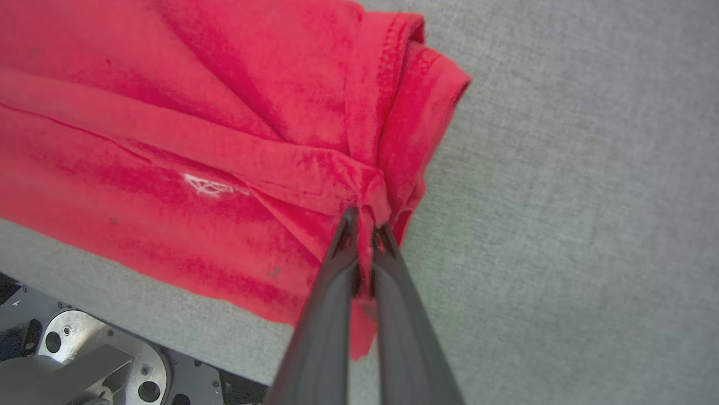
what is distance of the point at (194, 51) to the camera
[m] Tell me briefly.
The point at (194, 51) appears at a camera distance of 0.102m.

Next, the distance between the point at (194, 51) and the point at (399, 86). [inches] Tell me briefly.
The straight-line distance between the point at (194, 51) and the point at (399, 86) is 3.1in.

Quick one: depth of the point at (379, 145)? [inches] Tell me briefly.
The distance from the camera to the point at (379, 145) is 3.6in.

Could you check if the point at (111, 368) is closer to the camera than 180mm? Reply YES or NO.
NO

